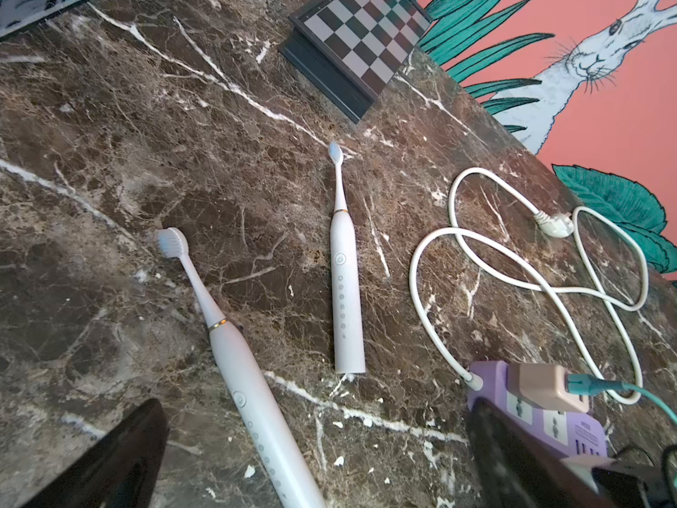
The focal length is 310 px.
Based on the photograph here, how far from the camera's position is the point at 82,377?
178 mm

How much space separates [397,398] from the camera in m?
0.283

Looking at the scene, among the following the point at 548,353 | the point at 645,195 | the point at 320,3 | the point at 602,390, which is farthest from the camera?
the point at 645,195

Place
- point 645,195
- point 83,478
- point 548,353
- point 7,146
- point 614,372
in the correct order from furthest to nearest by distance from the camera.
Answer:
point 645,195 > point 614,372 > point 548,353 > point 7,146 > point 83,478

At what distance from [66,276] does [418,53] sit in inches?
21.00

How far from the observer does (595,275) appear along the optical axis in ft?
1.694

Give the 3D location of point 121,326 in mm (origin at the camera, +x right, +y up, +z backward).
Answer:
(-144, -45, -195)

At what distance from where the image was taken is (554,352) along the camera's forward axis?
0.414 meters

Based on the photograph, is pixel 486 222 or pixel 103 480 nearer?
pixel 103 480

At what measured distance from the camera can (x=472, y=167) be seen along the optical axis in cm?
44.8

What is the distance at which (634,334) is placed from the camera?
52.7cm

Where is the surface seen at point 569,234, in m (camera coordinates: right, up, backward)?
(0.339, 0.028, -0.486)

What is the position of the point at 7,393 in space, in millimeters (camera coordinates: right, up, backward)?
(-185, -73, -160)

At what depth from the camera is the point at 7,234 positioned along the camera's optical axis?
0.178 m

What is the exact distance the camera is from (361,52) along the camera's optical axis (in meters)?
0.357

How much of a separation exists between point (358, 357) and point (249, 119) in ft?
0.763

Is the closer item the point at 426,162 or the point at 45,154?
the point at 45,154

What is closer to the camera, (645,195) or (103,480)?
(103,480)

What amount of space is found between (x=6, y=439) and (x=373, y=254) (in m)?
0.285

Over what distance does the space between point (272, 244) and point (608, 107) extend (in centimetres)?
58.5

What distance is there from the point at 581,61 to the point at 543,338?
15.43 inches

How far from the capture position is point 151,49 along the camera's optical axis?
0.873ft

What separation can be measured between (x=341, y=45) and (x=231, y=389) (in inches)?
13.54
